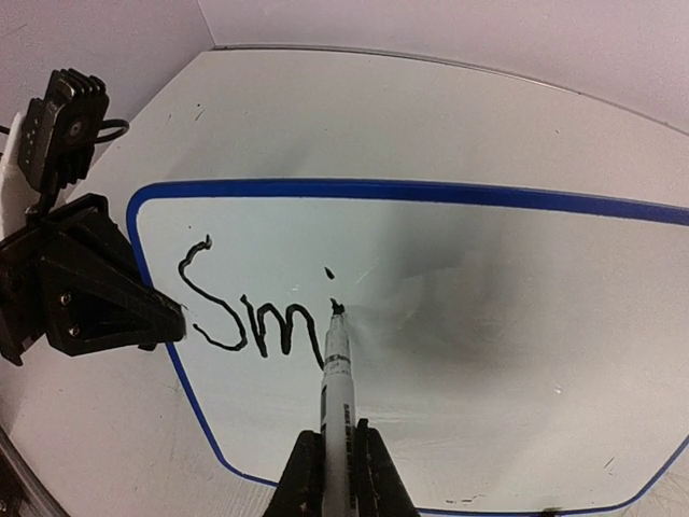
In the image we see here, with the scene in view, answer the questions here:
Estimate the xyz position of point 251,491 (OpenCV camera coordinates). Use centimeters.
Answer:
(-6.6, 17.9, 24.3)

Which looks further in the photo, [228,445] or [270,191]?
[228,445]

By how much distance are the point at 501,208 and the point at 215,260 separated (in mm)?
108

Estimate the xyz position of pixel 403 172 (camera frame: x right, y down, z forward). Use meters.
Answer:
(0.069, -0.090, 0.375)

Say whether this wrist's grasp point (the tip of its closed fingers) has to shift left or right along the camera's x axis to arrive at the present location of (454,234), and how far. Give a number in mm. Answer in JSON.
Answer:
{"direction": "right", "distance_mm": 35}

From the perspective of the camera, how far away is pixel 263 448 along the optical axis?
0.666 ft

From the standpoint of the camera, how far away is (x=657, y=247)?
95 millimetres

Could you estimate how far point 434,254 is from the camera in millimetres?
119

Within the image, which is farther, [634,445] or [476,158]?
[476,158]

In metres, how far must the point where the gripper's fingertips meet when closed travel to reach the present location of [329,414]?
0.010

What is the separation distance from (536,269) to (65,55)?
0.638m

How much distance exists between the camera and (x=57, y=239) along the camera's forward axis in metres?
0.147

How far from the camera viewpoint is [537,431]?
0.476ft

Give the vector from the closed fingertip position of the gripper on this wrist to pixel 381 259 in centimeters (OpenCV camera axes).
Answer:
(1.3, -5.1, 3.1)

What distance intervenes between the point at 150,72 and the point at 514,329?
27.57 inches

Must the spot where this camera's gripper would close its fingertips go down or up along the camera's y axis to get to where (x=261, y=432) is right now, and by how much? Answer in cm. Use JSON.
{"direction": "down", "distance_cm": 4.8}

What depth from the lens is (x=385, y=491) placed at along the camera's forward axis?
63 mm

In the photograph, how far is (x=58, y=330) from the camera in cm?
15.4

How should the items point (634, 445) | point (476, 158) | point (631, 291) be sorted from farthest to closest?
point (476, 158), point (634, 445), point (631, 291)

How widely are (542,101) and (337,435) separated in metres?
0.484

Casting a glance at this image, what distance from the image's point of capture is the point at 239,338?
16.2cm

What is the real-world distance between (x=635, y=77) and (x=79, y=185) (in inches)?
33.26

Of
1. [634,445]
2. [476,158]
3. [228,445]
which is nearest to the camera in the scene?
[634,445]

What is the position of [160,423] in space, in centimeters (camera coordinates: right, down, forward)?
(-15.5, 14.5, 28.0)

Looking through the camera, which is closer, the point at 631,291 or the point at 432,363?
the point at 631,291

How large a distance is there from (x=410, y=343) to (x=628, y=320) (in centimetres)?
8.8

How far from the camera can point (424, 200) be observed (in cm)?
11.2
